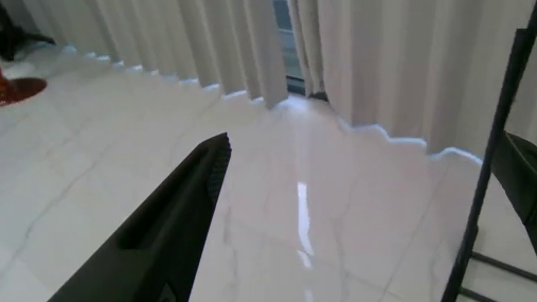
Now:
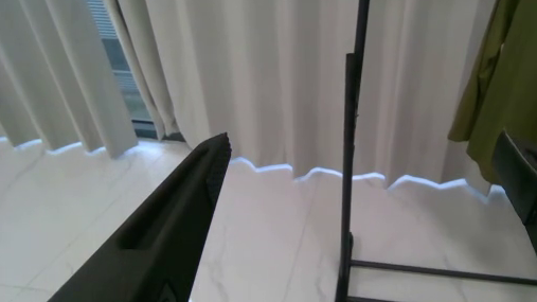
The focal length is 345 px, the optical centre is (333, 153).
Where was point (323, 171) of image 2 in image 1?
[458, 152]
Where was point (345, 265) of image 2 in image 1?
[465, 255]
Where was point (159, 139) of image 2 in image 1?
[306, 96]
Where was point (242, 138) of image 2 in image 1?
[380, 105]
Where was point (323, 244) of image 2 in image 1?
[444, 227]
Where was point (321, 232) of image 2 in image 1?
[444, 215]
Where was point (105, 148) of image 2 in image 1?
[263, 99]
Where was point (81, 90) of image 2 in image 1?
[252, 45]
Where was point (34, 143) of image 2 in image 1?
[214, 87]
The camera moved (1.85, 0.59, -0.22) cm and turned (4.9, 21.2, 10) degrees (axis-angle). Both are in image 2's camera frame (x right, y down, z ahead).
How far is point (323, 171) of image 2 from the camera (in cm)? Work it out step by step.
Match in image 1: (458, 152)
Lens distortion: small
Without the rotation = (458, 152) rotated by (-4.9, -21.2, -10) degrees = (326, 171)
Disparity in x = 326 − 323 = 3 px, too small to triangulate
Depth ≈ 161.5 cm
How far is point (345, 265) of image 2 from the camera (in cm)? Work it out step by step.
Match in image 1: (465, 255)
Lens distortion: small
Without the rotation = (465, 255) rotated by (-4.9, -21.2, -10) degrees = (351, 266)
Disparity in x = 351 − 345 = 6 px, too small to triangulate
Depth ≈ 106.0 cm
